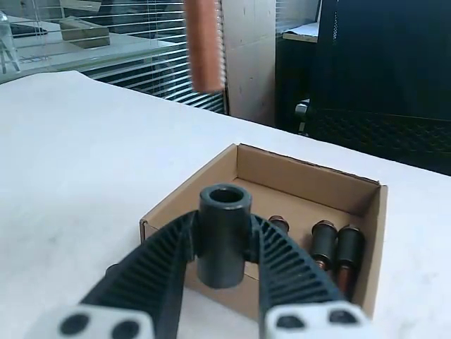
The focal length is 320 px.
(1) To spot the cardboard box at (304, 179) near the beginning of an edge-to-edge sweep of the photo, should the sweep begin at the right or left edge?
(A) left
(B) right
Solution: B
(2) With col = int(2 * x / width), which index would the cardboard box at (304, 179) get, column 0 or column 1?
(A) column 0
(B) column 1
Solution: B
